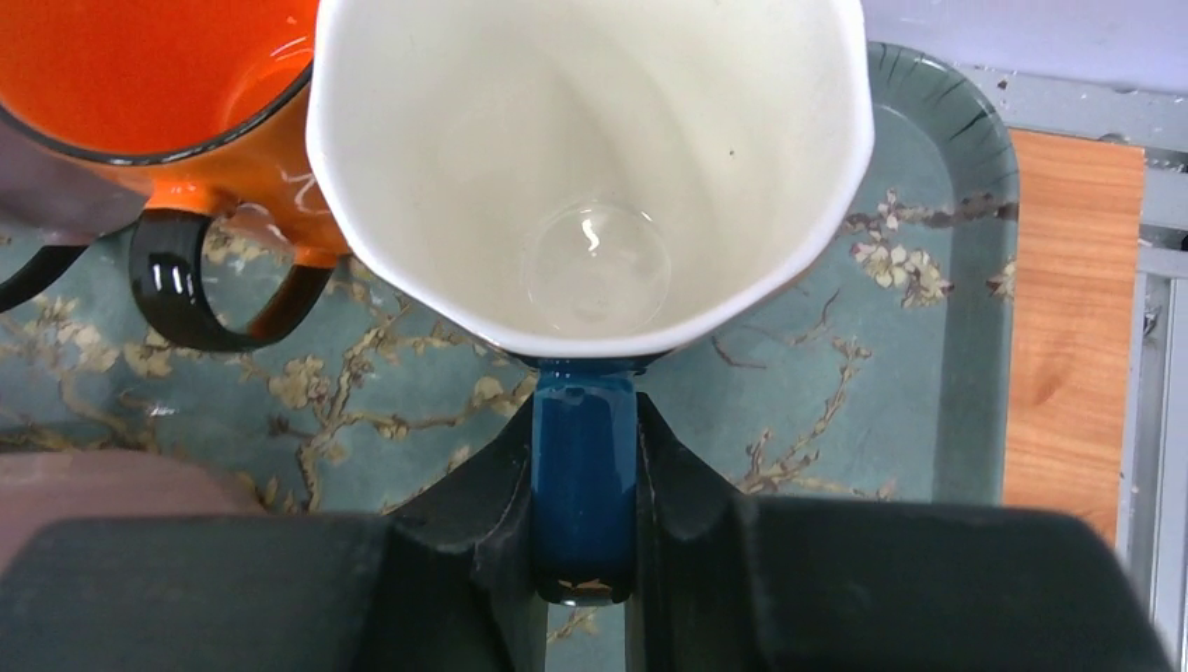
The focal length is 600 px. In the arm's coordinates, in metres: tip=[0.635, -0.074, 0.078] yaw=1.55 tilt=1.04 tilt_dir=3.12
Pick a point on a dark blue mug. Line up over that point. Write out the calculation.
Dark blue mug: pixel (587, 168)
Going straight down, the gripper lands at: (564, 405)
Error right in the picture ≈ 0.006 m
Error up in the picture ≈ 0.052 m
Picture right, in the arm's axes = (cos(yaw), sin(yaw)) = (cos(1.55), sin(1.55)) = (0.021, 1.000)
Picture up, in the arm's axes = (-sin(yaw), cos(yaw)) = (-1.000, 0.021)
Move = error right × picture right + error up × picture up = 0.006 × (0.021, 1.000) + 0.052 × (-1.000, 0.021) = (-0.052, 0.007) m
Goal = tip + move = (0.635, -0.074) + (-0.052, 0.007) = (0.583, -0.067) m
Length of the move = √((-0.052)² + 0.007²) = 0.052 m
Lined up already (within 0.02 m)? 0.052 ≥ 0.02, so no
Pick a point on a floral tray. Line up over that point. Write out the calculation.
Floral tray: pixel (897, 324)
Going straight down, the gripper lands at: (564, 405)
Error right in the picture ≈ 0.105 m
Error up in the picture ≈ 0.027 m
Picture right, in the arm's axes = (cos(yaw), sin(yaw)) = (cos(1.55), sin(1.55)) = (0.021, 1.000)
Picture up, in the arm's axes = (-sin(yaw), cos(yaw)) = (-1.000, 0.021)
Move = error right × picture right + error up × picture up = 0.105 × (0.021, 1.000) + 0.027 × (-1.000, 0.021) = (-0.025, 0.106) m
Goal = tip + move = (0.635, -0.074) + (-0.025, 0.106) = (0.610, 0.032) m
Length of the move = √((-0.025)² + 0.106²) = 0.109 m
Lined up already (within 0.02 m)? 0.109 ≥ 0.02, so no
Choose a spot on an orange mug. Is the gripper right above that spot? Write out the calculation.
Orange mug: pixel (156, 100)
Going straight down, the gripper lands at: (564, 405)
Error right in the picture ≈ -0.115 m
Error up in the picture ≈ 0.085 m
Picture right, in the arm's axes = (cos(yaw), sin(yaw)) = (cos(1.55), sin(1.55)) = (0.021, 1.000)
Picture up, in the arm's axes = (-sin(yaw), cos(yaw)) = (-1.000, 0.021)
Move = error right × picture right + error up × picture up = -0.115 × (0.021, 1.000) + 0.085 × (-1.000, 0.021) = (-0.087, -0.113) m
Goal = tip + move = (0.635, -0.074) + (-0.087, -0.113) = (0.548, -0.187) m
Length of the move = √((-0.087)² + (-0.113)²) = 0.143 m
Lined up (within 0.02 m)? 0.143 ≥ 0.02, so no
